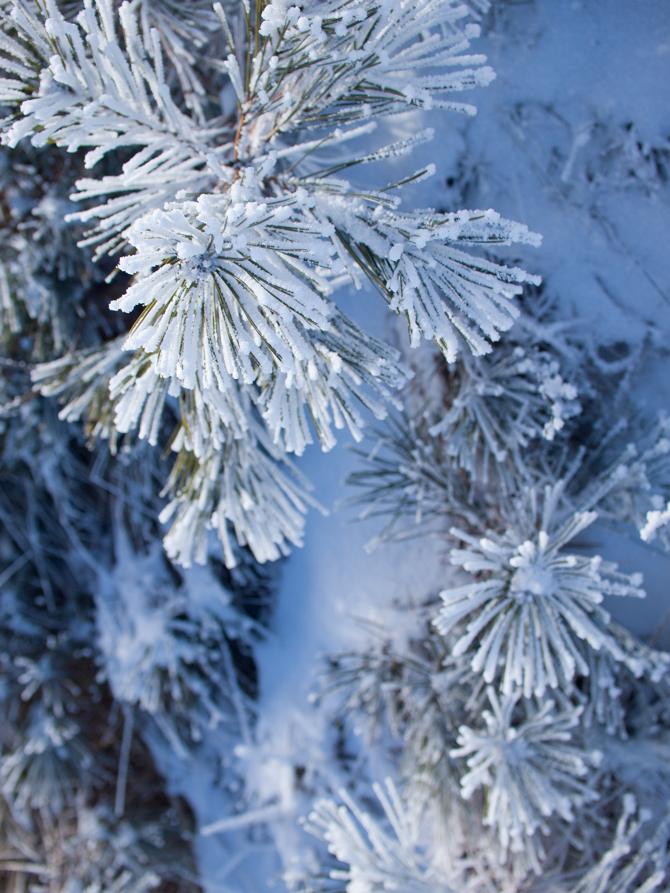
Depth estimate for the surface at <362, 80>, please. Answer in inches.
13.1 inches
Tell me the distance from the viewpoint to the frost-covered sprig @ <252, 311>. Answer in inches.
10.5 inches
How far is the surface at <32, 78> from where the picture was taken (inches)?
12.5 inches
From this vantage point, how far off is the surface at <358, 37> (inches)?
12.7 inches
